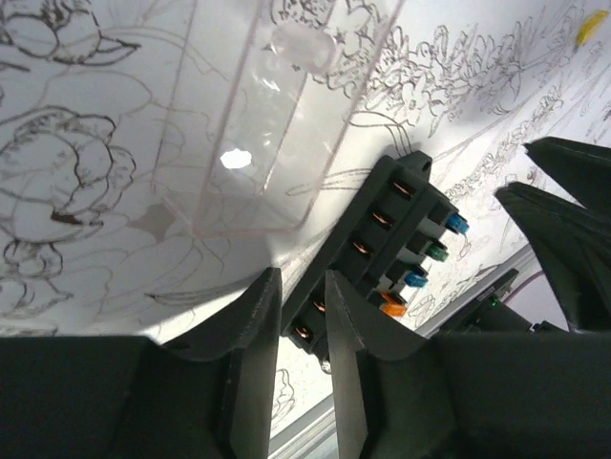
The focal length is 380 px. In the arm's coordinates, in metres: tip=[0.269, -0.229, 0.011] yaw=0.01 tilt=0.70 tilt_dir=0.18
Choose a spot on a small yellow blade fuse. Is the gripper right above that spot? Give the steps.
Small yellow blade fuse: pixel (590, 26)
Where the gripper would land: (280, 266)
Error right in the image ≈ 0.231 m
Error up in the image ≈ 0.050 m
Image right, in the arm's axes = (cos(yaw), sin(yaw)) = (cos(0.01), sin(0.01)) = (1.000, 0.010)
Image up, in the arm's axes = (-sin(yaw), cos(yaw)) = (-0.010, 1.000)
Move = error right · image right + error up · image up = 0.231 · (1.000, 0.010) + 0.050 · (-0.010, 1.000) = (0.231, 0.052) m
New position = tip + move = (0.269, -0.229) + (0.231, 0.052) = (0.500, -0.177) m
Length of the move = √(0.231² + 0.052²) = 0.237 m
Lined up (within 0.02 m)? 0.237 ≥ 0.02, so no
